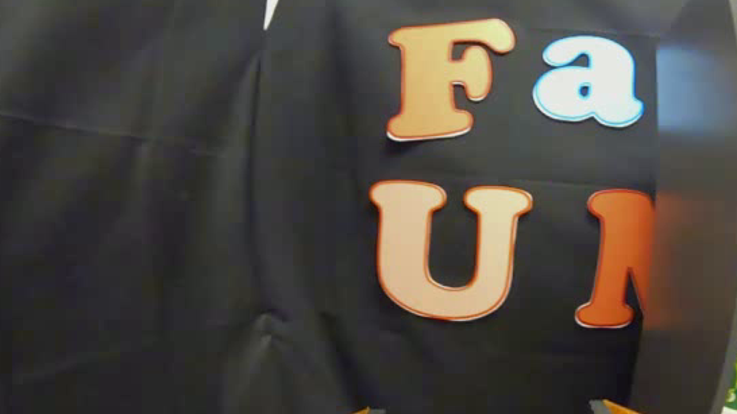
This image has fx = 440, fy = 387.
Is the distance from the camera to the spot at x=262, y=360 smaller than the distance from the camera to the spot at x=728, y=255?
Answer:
Nope.
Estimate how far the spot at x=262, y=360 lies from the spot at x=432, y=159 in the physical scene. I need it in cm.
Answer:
approx 64.1 cm
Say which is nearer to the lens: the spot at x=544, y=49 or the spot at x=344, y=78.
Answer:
The spot at x=544, y=49 sits closer.
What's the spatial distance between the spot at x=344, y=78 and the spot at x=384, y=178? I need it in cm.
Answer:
Roughly 30.1 cm.
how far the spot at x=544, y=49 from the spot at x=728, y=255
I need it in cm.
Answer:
Roughly 69.4 cm.
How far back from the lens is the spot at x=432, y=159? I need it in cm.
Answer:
Close to 90.5 cm.
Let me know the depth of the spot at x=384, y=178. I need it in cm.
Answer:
About 94.3 cm.
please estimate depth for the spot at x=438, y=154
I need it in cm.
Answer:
It's 90.1 cm away.
